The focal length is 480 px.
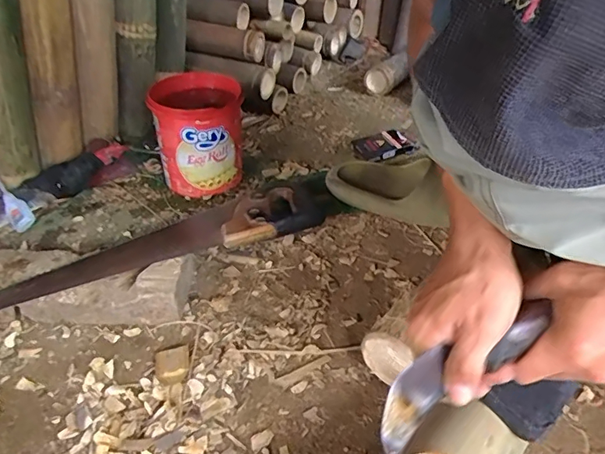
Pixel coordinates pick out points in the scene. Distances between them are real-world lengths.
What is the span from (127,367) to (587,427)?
47.2 centimetres

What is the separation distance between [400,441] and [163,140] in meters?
0.564

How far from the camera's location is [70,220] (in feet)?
2.245

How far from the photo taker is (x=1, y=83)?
0.660 meters

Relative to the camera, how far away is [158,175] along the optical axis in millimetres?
806

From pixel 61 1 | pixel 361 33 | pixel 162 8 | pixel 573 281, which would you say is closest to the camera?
pixel 573 281

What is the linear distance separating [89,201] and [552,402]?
2.143ft

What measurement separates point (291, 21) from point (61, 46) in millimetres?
571

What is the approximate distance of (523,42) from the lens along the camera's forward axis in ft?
0.572

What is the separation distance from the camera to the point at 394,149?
0.872 meters

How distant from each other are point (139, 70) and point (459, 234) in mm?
726

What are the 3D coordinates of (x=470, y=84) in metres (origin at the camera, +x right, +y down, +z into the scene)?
(0.071, -0.060, 0.204)

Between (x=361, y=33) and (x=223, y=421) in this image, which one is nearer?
(x=223, y=421)

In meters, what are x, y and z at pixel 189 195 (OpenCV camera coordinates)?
(-0.183, -0.051, 0.772)

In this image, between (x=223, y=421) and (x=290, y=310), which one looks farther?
(x=290, y=310)

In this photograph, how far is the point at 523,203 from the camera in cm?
25.6

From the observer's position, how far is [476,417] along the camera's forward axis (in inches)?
14.75

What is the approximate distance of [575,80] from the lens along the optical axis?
183 millimetres

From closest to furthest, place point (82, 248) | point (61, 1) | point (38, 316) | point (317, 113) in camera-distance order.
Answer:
point (38, 316)
point (82, 248)
point (61, 1)
point (317, 113)

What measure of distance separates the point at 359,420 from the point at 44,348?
358mm

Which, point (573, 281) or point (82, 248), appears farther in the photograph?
point (82, 248)

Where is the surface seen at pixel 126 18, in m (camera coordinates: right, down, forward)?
(-0.300, -0.355, 0.809)

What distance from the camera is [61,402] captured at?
0.490 meters
